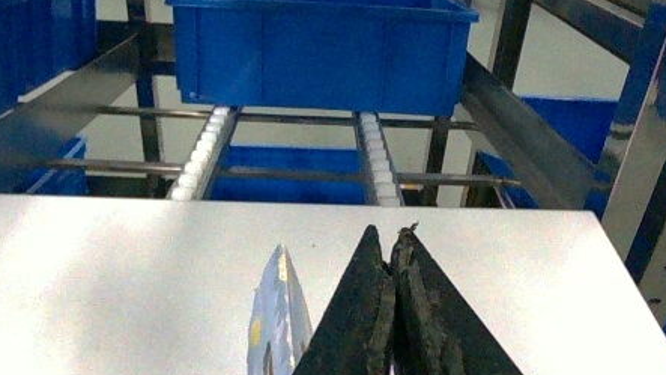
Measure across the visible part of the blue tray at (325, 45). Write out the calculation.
True size: about 44.2 cm
Endpoints: (176, 38), (465, 53)
Apparent size = sqrt((465 - 176)^2 + (53 - 38)^2) = 289 px
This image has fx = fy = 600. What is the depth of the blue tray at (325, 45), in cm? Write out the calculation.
Distance from the camera = focal length * true size / apparent size = 600 * 44.2 / 289 = 91.8 cm
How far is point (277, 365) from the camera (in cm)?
22.2
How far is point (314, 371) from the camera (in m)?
0.068
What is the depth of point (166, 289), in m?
0.438
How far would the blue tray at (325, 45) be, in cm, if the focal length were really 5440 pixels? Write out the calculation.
Distance from the camera = focal length * true size / apparent size = 5440 * 44.2 / 289 = 832.0 cm
